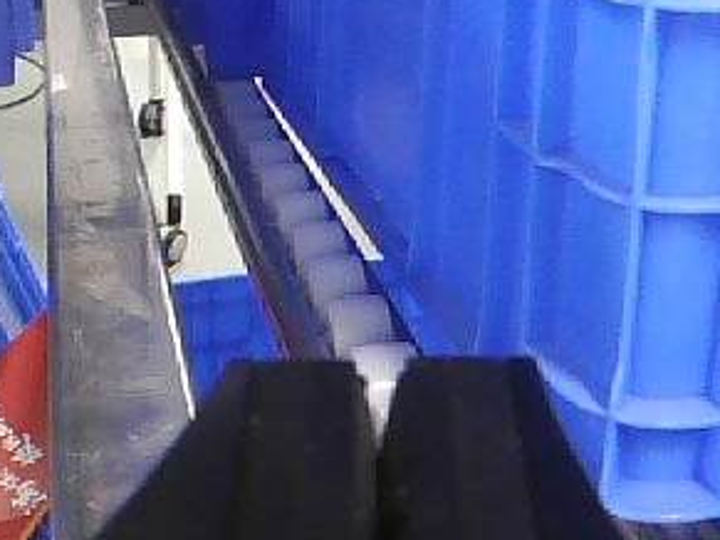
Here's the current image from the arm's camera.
Query: Depth reading at the spot at <642, 444>? Tell me briefly.
Result: Roughly 31cm from the viewpoint.
Query: Depth order question: does the spot at <367, 325> come after the spot at <671, 439> going away from the camera? (yes/no)
Result: yes
Query: From the camera's point of view, how much farther is the spot at <63, 432> than the spot at <607, 281>? Tell me briefly.
Result: I'd say 5cm.
